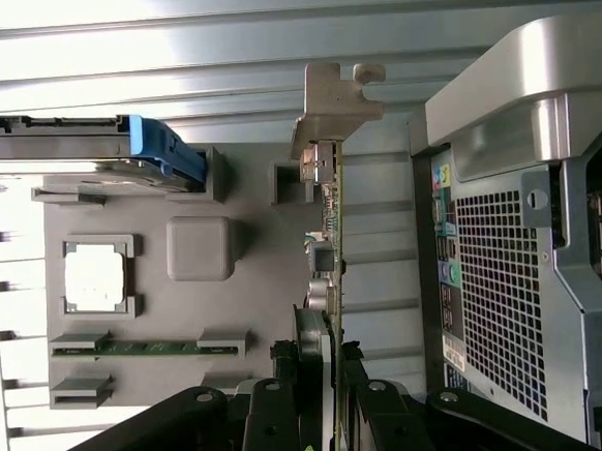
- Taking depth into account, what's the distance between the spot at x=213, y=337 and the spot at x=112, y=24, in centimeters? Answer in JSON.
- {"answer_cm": 26.3}
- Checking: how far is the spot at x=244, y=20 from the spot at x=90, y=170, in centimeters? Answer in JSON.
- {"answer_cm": 21.2}
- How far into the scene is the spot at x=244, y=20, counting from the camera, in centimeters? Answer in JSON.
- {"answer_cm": 32.8}
